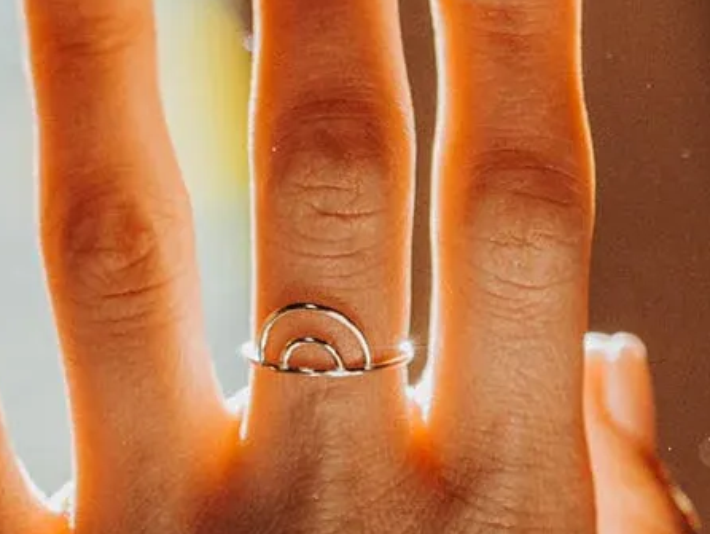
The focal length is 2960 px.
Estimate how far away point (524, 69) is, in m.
0.332
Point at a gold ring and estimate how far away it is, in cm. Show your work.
Pixel: (319, 343)
Opposite edges: (245, 343), (413, 356)
Apparent span = sqrt((413 - 245)^2 + (356 - 343)^2) = 169 px
True span: about 1.9 cm
Depth = focal length * true span / apparent span = 2960 * 1.9 / 169 = 33.3 cm
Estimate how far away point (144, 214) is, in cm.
33.9
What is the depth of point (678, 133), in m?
0.397
